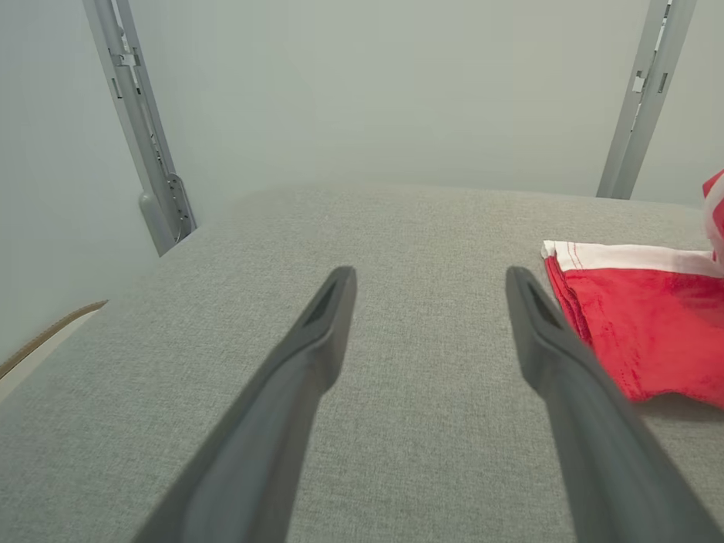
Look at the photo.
### Compute the depth of the spot at pixel <65, 71> in camera coordinates.
~0.617 meters.

### How far back from the lens is the spot at pixel <256, 141>?
~0.847 meters.

### Camera-to-spot at pixel <153, 177> range?
~0.852 meters.

### From this vantage point, how far off is the spot at pixel <527, 328>?
~0.083 meters.

### Distance of the spot at pixel <361, 131> relative to the spot at pixel <153, 177>?
~0.454 meters.

### Between the spot at pixel <527, 328> and the spot at pixel <256, 141>, what's the distance?
~0.862 meters.

### How much distance lies between the spot at pixel <565, 202> and the spot at pixel <5, 30>, point to point?
~0.772 meters.

### When you look at this photo, can you tell me which of the two, the spot at pixel <565, 202> or the spot at pixel <361, 131>, is positioned farther away from the camera that took it?
The spot at pixel <361, 131>.

